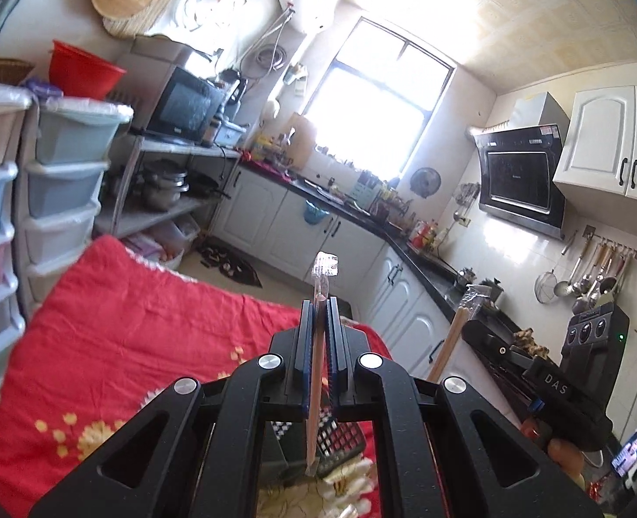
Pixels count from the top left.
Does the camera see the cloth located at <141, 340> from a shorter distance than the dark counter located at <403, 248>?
Yes

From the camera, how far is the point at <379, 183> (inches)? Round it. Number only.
94

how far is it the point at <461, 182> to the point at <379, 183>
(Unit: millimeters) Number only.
842

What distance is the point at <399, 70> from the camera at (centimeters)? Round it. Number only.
215

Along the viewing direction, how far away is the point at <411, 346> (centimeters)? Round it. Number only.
111

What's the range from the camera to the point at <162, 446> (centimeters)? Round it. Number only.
4

